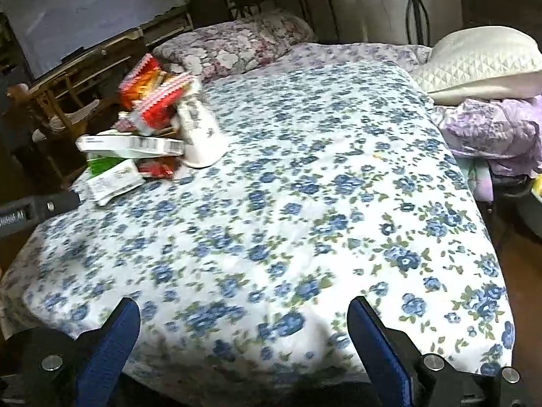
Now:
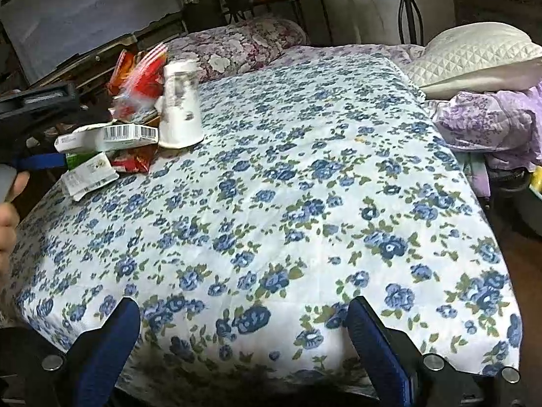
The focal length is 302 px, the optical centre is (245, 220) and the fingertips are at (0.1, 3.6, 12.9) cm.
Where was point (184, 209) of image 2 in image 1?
[215, 218]
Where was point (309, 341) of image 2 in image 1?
[339, 342]
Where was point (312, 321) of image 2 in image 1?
[341, 325]
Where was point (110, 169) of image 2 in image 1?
[136, 176]
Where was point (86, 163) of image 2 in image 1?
[113, 170]
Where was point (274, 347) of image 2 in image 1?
[309, 347]
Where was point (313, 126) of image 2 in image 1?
[333, 140]
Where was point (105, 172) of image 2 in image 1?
[131, 179]
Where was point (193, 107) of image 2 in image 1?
[212, 123]
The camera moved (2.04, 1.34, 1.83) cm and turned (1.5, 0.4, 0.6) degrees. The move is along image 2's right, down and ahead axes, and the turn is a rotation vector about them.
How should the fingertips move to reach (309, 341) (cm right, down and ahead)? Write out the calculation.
Match in image 1: (339, 342)
Lens distortion: too large to triangulate
Estimated depth ≈ 12.1 cm
Right of the camera ≈ 2.8 cm
Down from the camera ≈ 5.2 cm
From the fingertips = (right, down, depth) - fingertips = (2.8, 5.2, 12.1) - (0.1, 3.6, 12.9) = (2.7, 1.6, -0.8) cm
If I closed now, would that point be between the fingertips? maybe
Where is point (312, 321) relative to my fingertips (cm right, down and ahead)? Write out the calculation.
Match in image 1: (341, 325)
Lens distortion: too large to triangulate
Estimated depth ≈ 12.7 cm
Right of the camera ≈ 3.0 cm
Down from the camera ≈ 4.5 cm
From the fingertips = (right, down, depth) - fingertips = (3.0, 4.5, 12.7) - (0.1, 3.6, 12.9) = (2.9, 0.9, -0.2) cm
If I closed now, would that point be between the fingertips? maybe
